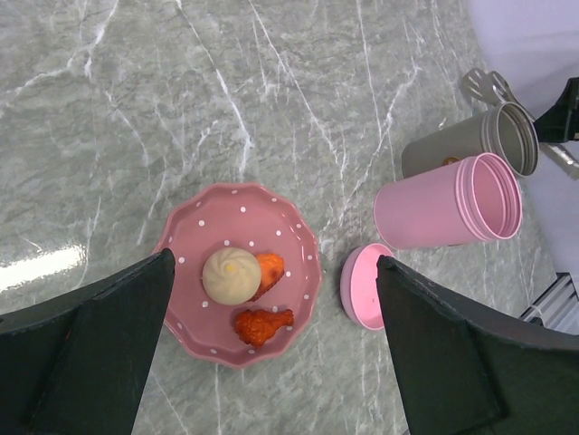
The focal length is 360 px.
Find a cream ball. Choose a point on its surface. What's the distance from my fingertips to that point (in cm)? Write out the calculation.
Where the fingertips would meet: at (274, 262), depth ~ 14.9 cm
Cream ball: at (232, 271), depth ~ 34.0 cm
Forward = object depth - fingertip depth = 34.0 - 14.9 = 19.1 cm
Right of the fingertips ~ -4.8 cm
Down from the fingertips ~ 3.2 cm
Distance = sqrt(forward**2 + right**2 + down**2) = sqrt(19.1**2 + (-4.8)**2 + 3.2**2) = 20.0 cm
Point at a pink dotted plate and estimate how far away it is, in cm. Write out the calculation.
Location: (244, 217)
Opposite edges: (226, 184), (253, 362)
Apparent size = sqrt((253 - 226)**2 + (362 - 184)**2) = 180 px
Real size ~ 19.1 cm
Distance = focal length * real size / apparent size = 360 * 19.1 / 180 = 38.2 cm
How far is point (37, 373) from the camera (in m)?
0.071
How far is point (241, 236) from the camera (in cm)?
40.0
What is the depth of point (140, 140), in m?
0.369
